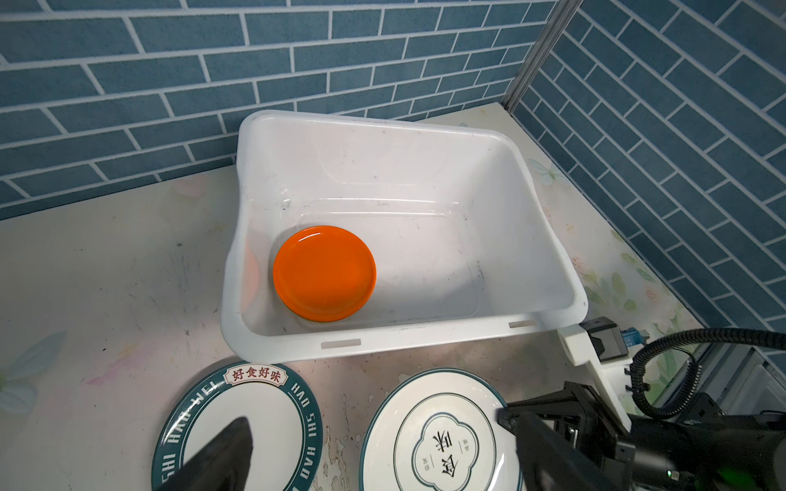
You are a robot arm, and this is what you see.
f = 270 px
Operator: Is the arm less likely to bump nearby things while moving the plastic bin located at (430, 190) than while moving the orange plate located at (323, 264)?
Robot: no
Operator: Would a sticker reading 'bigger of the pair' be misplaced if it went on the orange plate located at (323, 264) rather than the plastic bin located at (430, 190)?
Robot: yes
